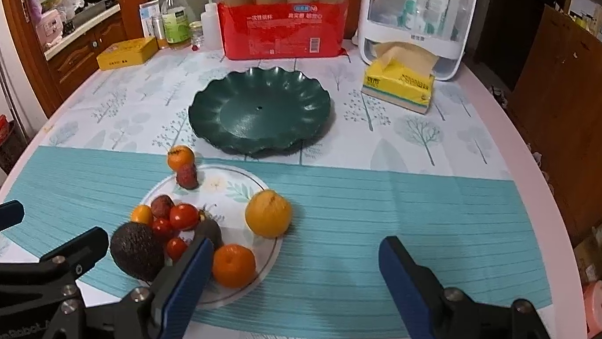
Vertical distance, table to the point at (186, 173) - 25 millimetres
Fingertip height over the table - 161 millimetres
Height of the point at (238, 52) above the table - 22 millimetres
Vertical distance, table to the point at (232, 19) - 111 millimetres
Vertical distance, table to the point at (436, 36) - 114 millimetres
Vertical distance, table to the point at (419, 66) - 75 millimetres
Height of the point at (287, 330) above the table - 0 millimetres
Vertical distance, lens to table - 282 millimetres
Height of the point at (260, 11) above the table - 127 millimetres
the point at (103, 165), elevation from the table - 0 millimetres
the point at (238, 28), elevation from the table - 89 millimetres
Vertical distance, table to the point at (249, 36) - 66 millimetres
